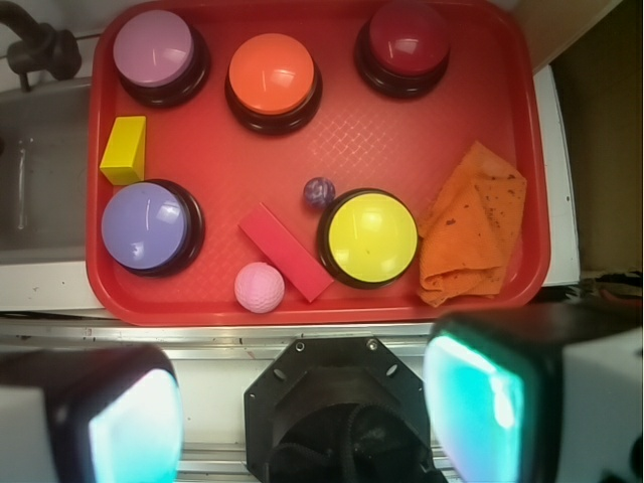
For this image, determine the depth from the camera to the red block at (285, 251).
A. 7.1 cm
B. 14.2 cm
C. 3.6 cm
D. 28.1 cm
D
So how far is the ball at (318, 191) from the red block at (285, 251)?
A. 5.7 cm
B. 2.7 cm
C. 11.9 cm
A
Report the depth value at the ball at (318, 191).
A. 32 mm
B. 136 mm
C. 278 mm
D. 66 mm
C
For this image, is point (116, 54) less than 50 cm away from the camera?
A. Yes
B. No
A
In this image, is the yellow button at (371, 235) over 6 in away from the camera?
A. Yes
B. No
A
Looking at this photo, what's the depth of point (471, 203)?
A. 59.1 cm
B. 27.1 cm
B
